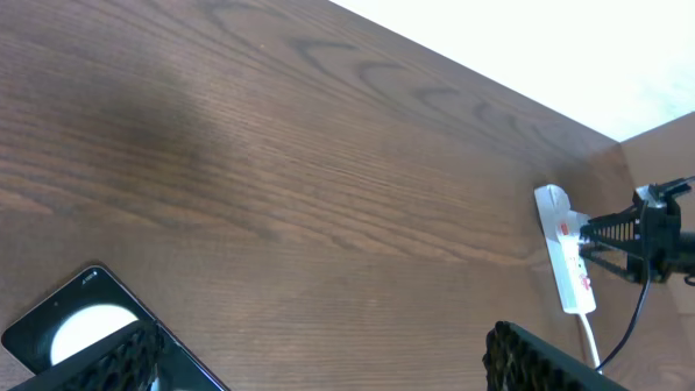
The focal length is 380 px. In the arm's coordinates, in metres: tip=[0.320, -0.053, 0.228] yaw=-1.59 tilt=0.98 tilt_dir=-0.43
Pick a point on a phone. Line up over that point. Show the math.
Phone: at (93, 306)
Going straight down, the gripper lands at: (160, 362)
Offset right in the picture ≈ -0.053 m
Offset up in the picture ≈ 0.035 m
Picture right, in the arm's axes = (cos(yaw), sin(yaw)) = (cos(-1.59), sin(-1.59)) = (-0.019, -1.000)
Picture up, in the arm's axes = (-sin(yaw), cos(yaw)) = (1.000, -0.019)
Move = offset right * picture right + offset up * picture up = -0.053 * (-0.019, -1.000) + 0.035 * (1.000, -0.019) = (0.036, 0.052) m
Target = tip + move = (0.320, -0.053) + (0.036, 0.052) = (0.356, -0.001) m
Length of the move = sqrt(0.036^2 + 0.052^2) = 0.063 m
Lined up already (within 0.02 m)? 0.063 >= 0.02, so no
